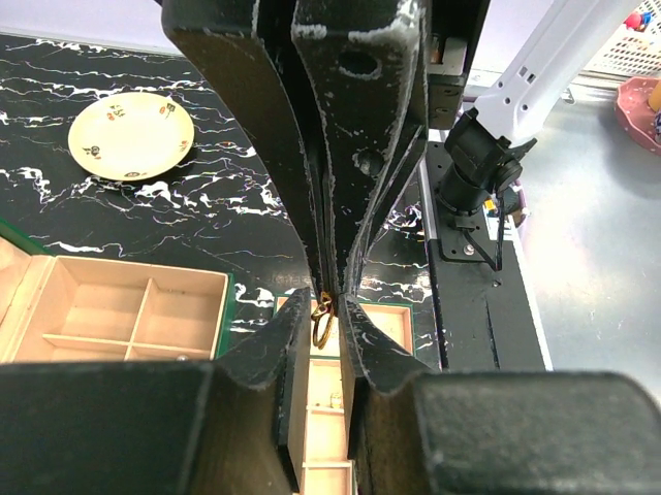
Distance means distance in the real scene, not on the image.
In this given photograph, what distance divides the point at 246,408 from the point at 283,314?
7.1 cm

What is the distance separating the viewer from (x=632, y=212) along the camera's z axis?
0.605m

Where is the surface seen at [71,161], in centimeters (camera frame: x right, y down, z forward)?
(-33.0, -11.4, 50.5)

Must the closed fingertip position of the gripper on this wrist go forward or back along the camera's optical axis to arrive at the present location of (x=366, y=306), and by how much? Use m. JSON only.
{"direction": "forward", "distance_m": 0.305}

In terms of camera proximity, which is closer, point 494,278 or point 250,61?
point 250,61

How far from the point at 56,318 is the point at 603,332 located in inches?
24.42

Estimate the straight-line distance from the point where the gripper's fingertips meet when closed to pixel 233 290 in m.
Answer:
0.301

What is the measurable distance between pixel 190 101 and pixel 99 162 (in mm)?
159

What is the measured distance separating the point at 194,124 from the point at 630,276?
640mm

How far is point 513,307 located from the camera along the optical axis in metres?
0.494

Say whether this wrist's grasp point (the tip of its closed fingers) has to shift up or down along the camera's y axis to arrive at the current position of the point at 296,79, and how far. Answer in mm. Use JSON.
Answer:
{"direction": "up", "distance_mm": 58}

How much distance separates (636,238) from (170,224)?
64.6 cm

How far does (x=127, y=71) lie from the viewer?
23.35 inches

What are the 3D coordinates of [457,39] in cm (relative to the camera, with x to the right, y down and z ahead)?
(3.5, -5.9, 11.1)

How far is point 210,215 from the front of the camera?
0.498 m

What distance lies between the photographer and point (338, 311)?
0.146m

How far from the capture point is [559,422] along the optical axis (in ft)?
0.101

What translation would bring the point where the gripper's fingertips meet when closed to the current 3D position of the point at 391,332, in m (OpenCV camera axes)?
(0.070, 0.073, 0.306)

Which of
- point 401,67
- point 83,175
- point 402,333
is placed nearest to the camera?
point 401,67

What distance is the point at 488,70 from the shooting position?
0.726 meters

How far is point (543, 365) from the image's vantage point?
18.23 inches

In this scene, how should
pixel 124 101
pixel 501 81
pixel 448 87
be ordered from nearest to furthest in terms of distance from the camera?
pixel 448 87, pixel 501 81, pixel 124 101

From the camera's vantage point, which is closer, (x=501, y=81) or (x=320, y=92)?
(x=320, y=92)

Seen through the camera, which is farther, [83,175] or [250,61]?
[83,175]

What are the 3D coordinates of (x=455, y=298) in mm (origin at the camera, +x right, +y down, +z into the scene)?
(151, 58, 490)

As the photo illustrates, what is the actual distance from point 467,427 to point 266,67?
0.077 m

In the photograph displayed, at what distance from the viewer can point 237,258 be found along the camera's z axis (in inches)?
18.72
